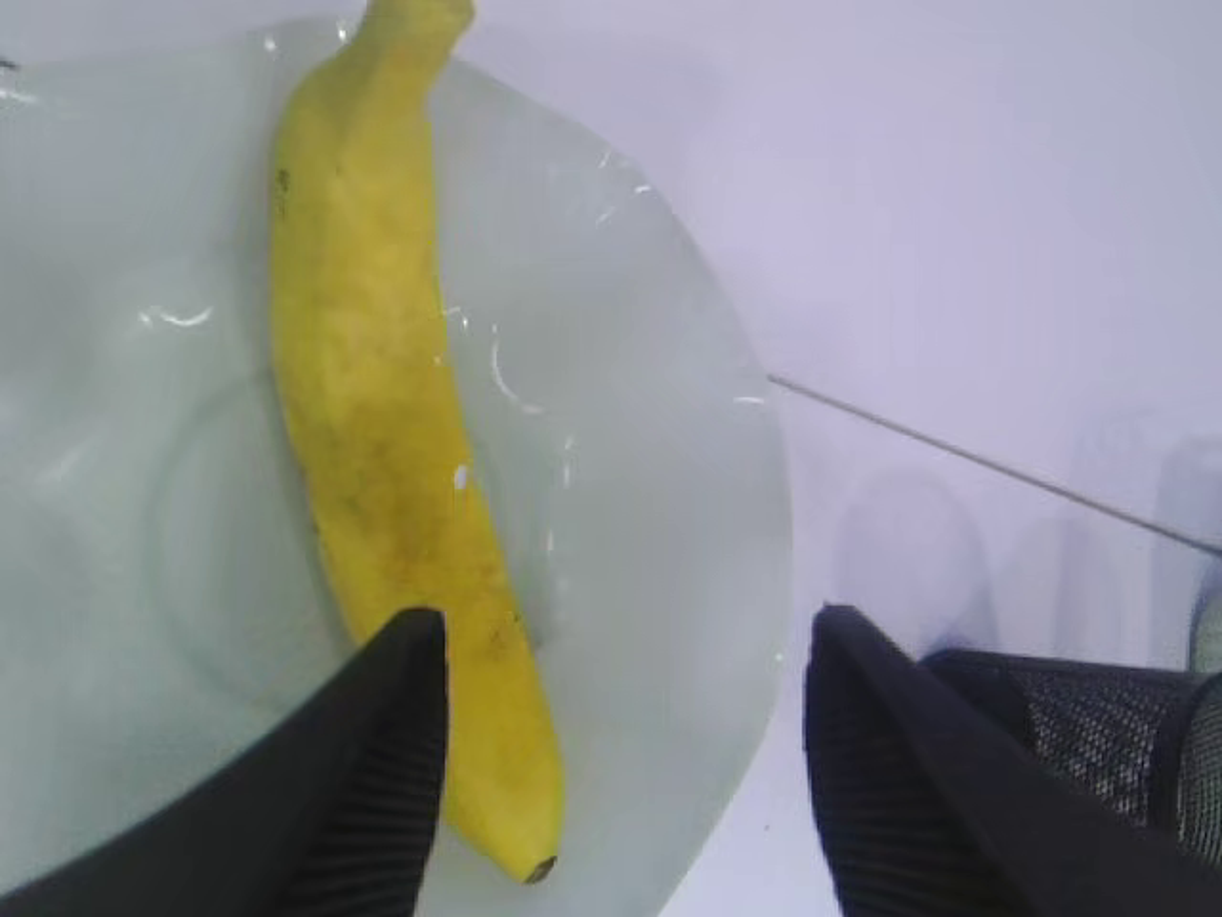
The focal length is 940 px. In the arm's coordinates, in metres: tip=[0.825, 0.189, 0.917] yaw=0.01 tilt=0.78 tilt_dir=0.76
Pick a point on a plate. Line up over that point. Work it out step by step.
Plate: at (172, 621)
Going straight down, the gripper lands at: (303, 615)
Offset right in the picture ≈ -0.028 m
Offset up in the picture ≈ -0.001 m
Picture right, in the arm's axes = (cos(yaw), sin(yaw)) = (cos(0.01), sin(0.01)) = (1.000, 0.010)
Picture up, in the arm's axes = (-sin(yaw), cos(yaw)) = (-0.010, 1.000)
Move = offset right * picture right + offset up * picture up = -0.028 * (1.000, 0.010) + (-0.001) * (-0.010, 1.000) = (-0.028, -0.001) m
New position = tip + move = (0.825, 0.189) + (-0.028, -0.001) = (0.797, 0.188) m
Length of the move = sqrt((-0.028)^2 + (-0.001)^2) = 0.028 m
Lined up before the move (within 0.02 m)? 0.028 >= 0.02, so no
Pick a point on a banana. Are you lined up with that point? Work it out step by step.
Banana: at (371, 405)
Going straight down, the gripper lands at: (303, 615)
Offset right in the picture ≈ 0.000 m
Offset up in the picture ≈ 0.046 m
Picture right, in the arm's axes = (cos(yaw), sin(yaw)) = (cos(0.01), sin(0.01)) = (1.000, 0.010)
Picture up, in the arm's axes = (-sin(yaw), cos(yaw)) = (-0.010, 1.000)
Move = offset right * picture right + offset up * picture up = 0.000 * (1.000, 0.010) + 0.046 * (-0.010, 1.000) = (0.000, 0.046) m
New position = tip + move = (0.825, 0.189) + (0.000, 0.046) = (0.825, 0.235) m
Length of the move = sqrt(0.000^2 + 0.046^2) = 0.046 m
Lined up (within 0.02 m)? 0.046 >= 0.02, so no
